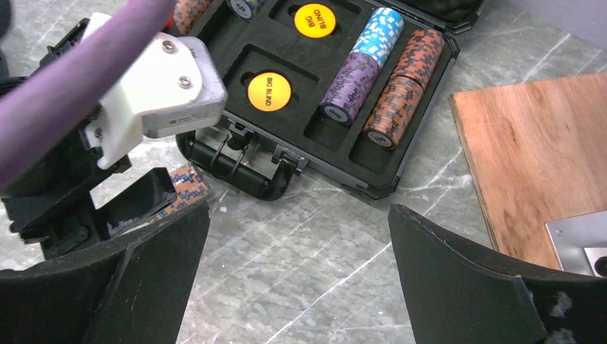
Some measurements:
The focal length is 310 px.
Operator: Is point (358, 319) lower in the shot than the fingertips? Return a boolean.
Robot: True.
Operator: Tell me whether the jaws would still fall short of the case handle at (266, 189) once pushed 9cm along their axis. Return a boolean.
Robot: True
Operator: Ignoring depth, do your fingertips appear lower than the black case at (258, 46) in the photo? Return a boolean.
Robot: True.
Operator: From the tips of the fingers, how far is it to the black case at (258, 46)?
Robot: Roughly 25.1cm.
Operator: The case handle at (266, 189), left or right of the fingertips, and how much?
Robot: It comes to 4.0cm to the left.
